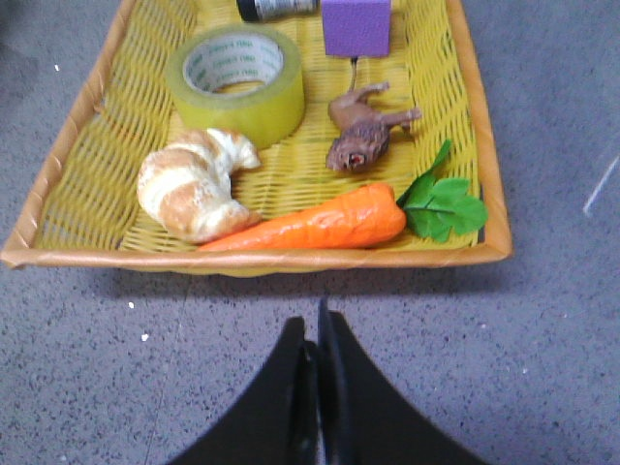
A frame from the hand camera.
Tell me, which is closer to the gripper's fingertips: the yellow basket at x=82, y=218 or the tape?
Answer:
The yellow basket
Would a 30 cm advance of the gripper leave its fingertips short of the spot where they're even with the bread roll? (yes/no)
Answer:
No
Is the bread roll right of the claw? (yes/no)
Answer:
No
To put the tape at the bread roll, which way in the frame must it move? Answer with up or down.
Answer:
Down
